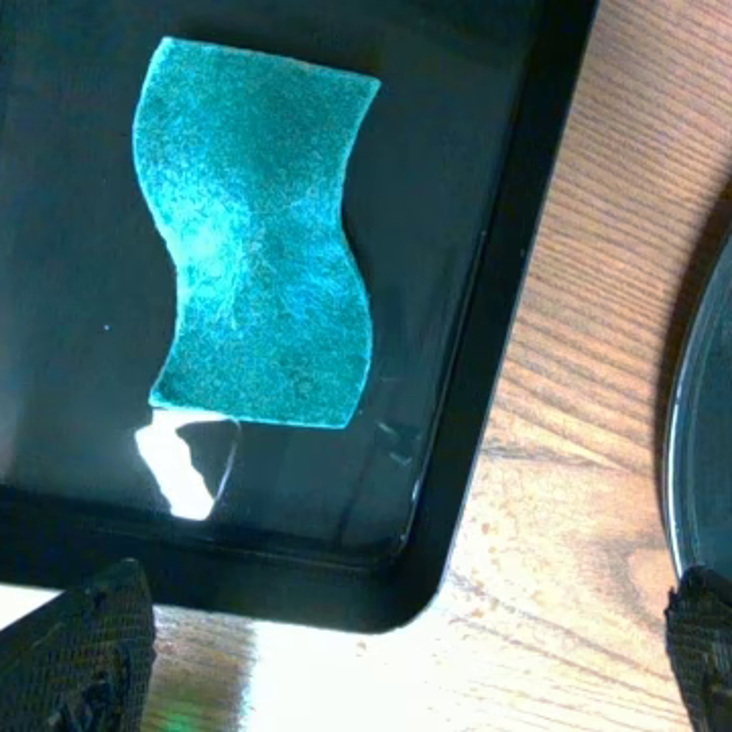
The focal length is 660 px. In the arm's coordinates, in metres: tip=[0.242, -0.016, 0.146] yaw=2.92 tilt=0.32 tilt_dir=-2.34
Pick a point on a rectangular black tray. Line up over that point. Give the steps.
Rectangular black tray: pixel (15, 295)
Where the gripper would land: (342, 398)
Error right in the image ≈ -0.109 m
Error up in the image ≈ 0.032 m
Image right, in the arm's axes = (cos(yaw), sin(yaw)) = (cos(2.92), sin(2.92)) = (-0.976, 0.220)
Image up, in the arm's axes = (-sin(yaw), cos(yaw)) = (-0.220, -0.976)
Move = error right * image right + error up * image up = -0.109 * (-0.976, 0.220) + 0.032 * (-0.220, -0.976) = (0.099, -0.055) m
Target = tip + move = (0.242, -0.016) + (0.099, -0.055) = (0.341, -0.071) m
Length of the move = sqrt(0.099^2 + (-0.055)^2) = 0.113 m
Already lined up (within 0.02 m)? 0.113 >= 0.02, so no
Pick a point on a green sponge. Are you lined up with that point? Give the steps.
Green sponge: pixel (251, 114)
Where the gripper would land: (342, 398)
Error right in the image ≈ -0.028 m
Error up in the image ≈ 0.088 m
Image right, in the arm's axes = (cos(yaw), sin(yaw)) = (cos(2.92), sin(2.92)) = (-0.976, 0.220)
Image up, in the arm's axes = (-sin(yaw), cos(yaw)) = (-0.220, -0.976)
Move = error right * image right + error up * image up = -0.028 * (-0.976, 0.220) + 0.088 * (-0.220, -0.976) = (0.008, -0.092) m
Target = tip + move = (0.242, -0.016) + (0.008, -0.092) = (0.250, -0.108) m
Length of the move = sqrt(0.008^2 + (-0.092)^2) = 0.092 m
Lined up (within 0.02 m)? 0.092 >= 0.02, so no
